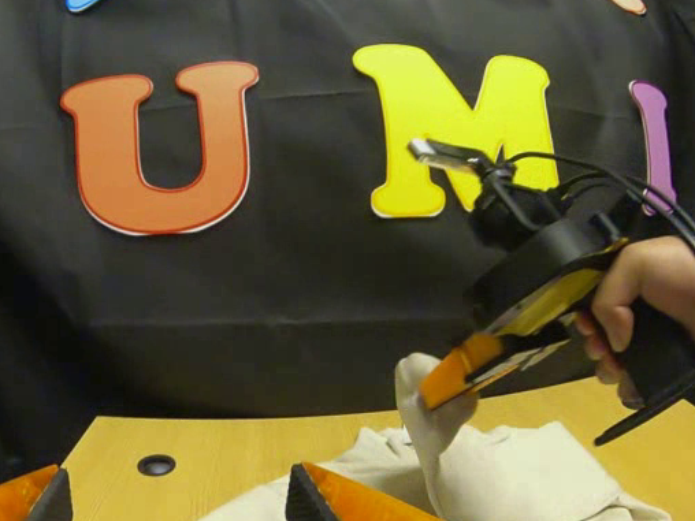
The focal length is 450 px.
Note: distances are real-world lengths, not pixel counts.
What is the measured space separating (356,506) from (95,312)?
0.594m

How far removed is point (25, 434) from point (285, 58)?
0.852m

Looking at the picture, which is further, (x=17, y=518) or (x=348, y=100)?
(x=348, y=100)

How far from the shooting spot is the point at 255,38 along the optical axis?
569 mm

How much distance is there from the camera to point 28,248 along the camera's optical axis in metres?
0.524

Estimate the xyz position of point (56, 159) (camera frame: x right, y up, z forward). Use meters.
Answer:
(-0.419, 0.187, 0.535)

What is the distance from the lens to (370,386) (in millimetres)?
649

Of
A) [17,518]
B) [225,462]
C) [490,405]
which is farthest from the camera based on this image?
[490,405]

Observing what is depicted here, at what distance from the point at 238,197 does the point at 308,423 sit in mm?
383

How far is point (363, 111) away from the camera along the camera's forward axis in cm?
58.4

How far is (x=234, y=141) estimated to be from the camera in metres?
0.574

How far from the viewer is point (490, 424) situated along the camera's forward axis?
25.12 inches

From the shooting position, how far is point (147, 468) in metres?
0.455

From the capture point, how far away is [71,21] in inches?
20.72

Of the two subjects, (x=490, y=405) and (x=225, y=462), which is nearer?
(x=225, y=462)

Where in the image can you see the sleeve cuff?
(412,379)

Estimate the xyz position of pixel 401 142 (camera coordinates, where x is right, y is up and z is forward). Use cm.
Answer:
(8.4, 18.1, 58.9)

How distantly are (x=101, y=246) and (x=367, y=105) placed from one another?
0.450m
